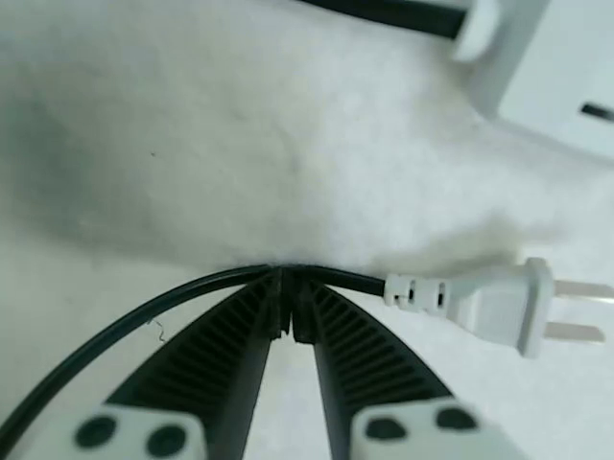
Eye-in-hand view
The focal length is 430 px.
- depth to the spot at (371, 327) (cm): 10.5
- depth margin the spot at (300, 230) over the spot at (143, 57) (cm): 2.6
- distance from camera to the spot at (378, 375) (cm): 9.1
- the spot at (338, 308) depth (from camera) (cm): 11.3
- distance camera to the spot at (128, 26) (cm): 11.0
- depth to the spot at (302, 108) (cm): 12.0
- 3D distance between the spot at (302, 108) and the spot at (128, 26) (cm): 4.9
